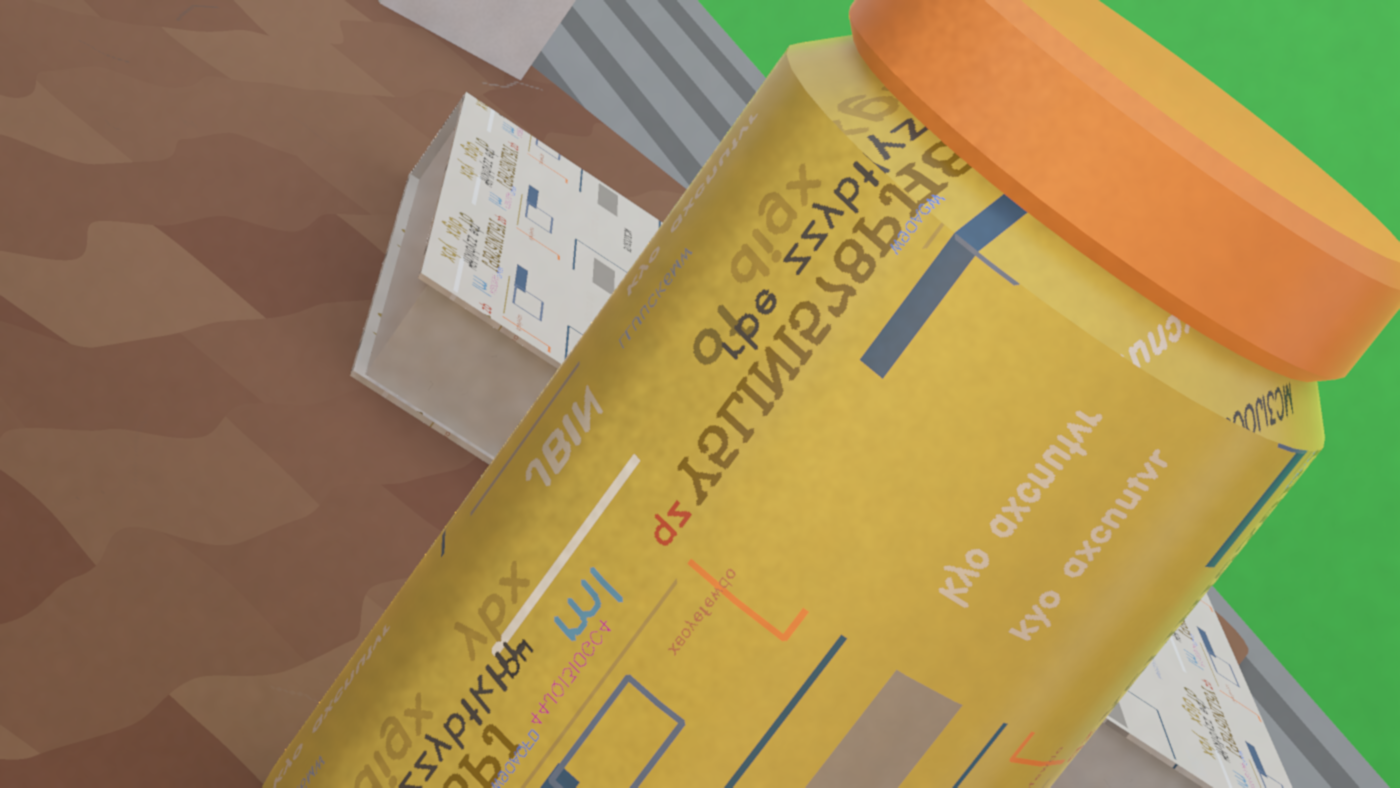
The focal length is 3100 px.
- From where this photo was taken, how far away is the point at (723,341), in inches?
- 12 inches
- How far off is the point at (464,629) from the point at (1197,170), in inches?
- 3 inches
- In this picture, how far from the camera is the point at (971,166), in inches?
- 12 inches
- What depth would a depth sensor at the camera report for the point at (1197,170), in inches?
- 11 inches
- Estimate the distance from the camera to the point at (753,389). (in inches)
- 12 inches
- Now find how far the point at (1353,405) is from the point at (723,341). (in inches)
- 127 inches
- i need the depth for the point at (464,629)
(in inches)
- 12 inches
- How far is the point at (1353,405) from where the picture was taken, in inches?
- 136 inches
